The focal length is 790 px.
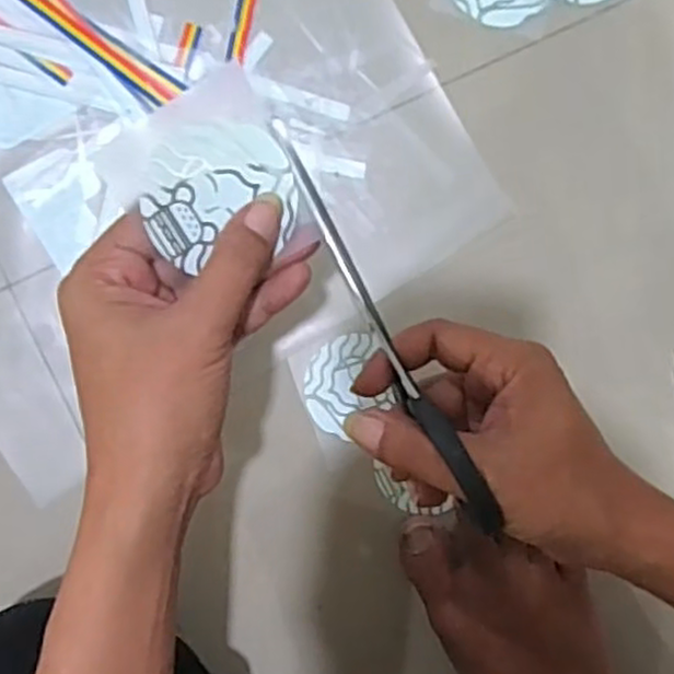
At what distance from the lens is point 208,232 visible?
0.35m

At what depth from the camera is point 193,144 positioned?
1.117 feet

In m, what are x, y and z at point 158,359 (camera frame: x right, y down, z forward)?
(-0.072, 0.009, 0.313)

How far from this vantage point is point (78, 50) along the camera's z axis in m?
0.49

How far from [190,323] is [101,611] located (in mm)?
120

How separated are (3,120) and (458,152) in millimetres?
281

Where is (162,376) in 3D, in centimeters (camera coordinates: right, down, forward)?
(-7.0, 1.6, 31.2)

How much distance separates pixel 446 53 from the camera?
0.51 metres

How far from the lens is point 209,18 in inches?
19.42

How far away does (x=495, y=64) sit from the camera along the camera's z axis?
0.51 m

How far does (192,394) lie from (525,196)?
0.29 metres

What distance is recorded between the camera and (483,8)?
1.670ft

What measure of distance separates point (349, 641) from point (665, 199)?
13.91 inches

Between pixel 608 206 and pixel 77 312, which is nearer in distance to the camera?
pixel 77 312

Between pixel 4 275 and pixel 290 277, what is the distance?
22.2 centimetres

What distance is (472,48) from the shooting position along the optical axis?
50.9 centimetres

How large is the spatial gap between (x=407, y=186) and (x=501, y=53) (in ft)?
0.33

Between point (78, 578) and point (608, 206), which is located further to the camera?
point (608, 206)

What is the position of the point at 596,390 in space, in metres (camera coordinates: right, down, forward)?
(0.171, 0.036, 0.535)

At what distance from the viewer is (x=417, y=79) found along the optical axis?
504mm

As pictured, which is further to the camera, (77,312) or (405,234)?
(405,234)
